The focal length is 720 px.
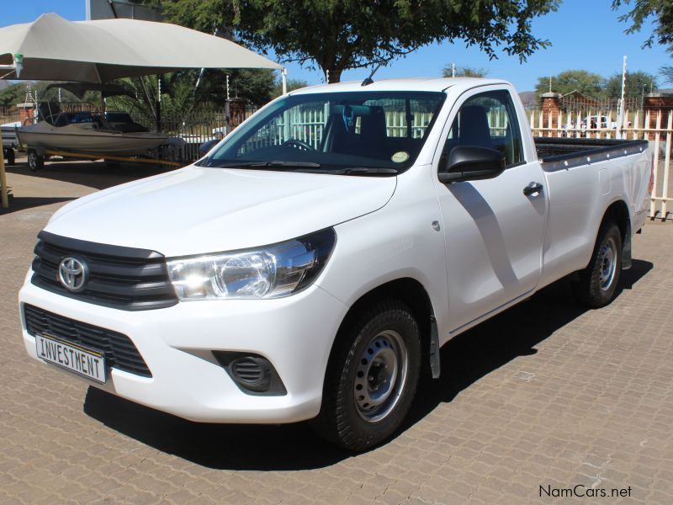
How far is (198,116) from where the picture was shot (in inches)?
850

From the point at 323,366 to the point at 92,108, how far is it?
27.7m

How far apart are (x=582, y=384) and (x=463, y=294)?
120cm

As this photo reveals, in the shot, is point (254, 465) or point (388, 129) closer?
point (254, 465)

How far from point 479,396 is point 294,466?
143 cm

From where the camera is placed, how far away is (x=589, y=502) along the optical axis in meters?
3.29

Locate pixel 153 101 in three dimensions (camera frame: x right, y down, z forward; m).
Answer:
(-6.79, -5.60, 26.61)

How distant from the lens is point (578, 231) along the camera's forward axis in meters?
5.59

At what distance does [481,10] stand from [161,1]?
11.2 m

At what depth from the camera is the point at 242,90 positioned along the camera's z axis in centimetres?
4253

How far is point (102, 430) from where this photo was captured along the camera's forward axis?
406 centimetres

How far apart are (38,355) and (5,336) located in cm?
229

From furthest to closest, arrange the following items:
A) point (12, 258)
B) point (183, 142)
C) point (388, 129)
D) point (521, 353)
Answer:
point (183, 142) → point (12, 258) → point (521, 353) → point (388, 129)

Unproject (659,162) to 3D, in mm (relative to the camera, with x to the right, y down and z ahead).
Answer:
(9175, -2548, 20391)

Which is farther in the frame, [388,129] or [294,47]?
[294,47]

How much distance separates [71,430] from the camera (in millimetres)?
4062

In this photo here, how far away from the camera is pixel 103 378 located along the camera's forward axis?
335 centimetres

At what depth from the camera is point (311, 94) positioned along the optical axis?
507cm

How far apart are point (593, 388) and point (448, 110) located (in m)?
2.02

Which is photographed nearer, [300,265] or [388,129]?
[300,265]

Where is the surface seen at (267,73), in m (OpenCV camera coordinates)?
(-4.11, -10.57, 42.41)

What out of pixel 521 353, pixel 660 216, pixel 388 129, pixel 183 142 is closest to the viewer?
pixel 388 129

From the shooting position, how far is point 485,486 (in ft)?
11.2
